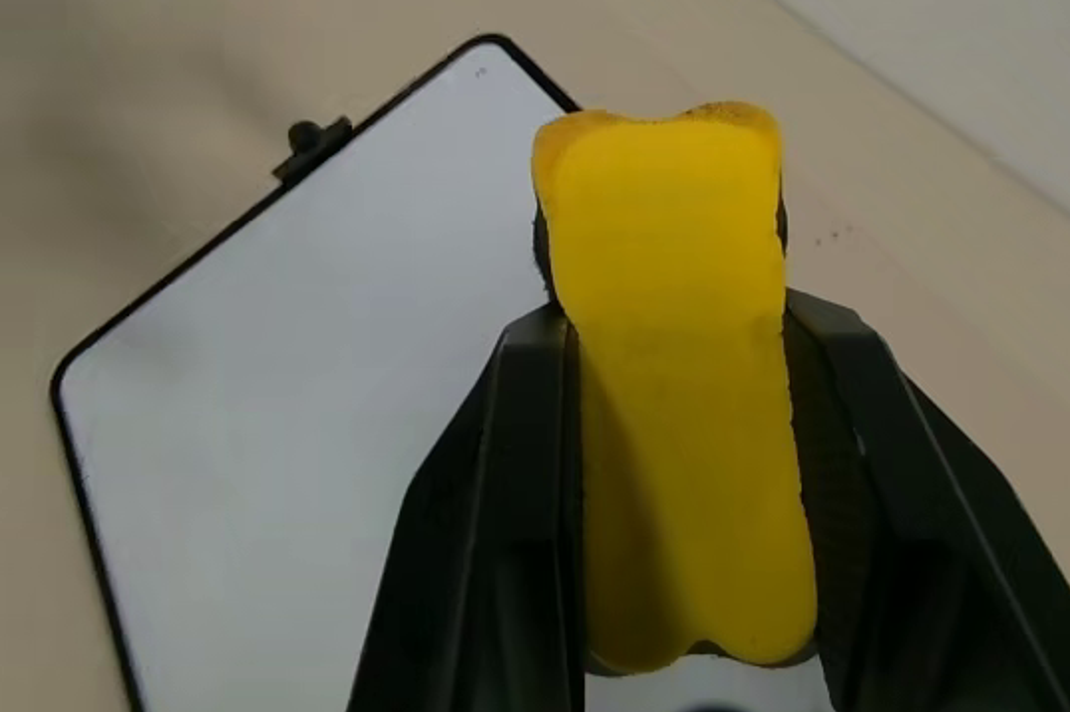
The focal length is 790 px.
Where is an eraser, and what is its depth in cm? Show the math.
Location: (671, 374)
Edge pixels: (653, 120), (696, 648)
Apparent span = √((696 - 653)² + (648 - 120)²) = 530 px
Real span ≈ 5.9 cm
Depth = focal length × real span / apparent span = 790 × 5.9 / 530 = 8.8 cm
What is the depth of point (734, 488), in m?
0.083
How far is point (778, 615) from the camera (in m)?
0.081
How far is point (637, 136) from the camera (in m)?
0.094
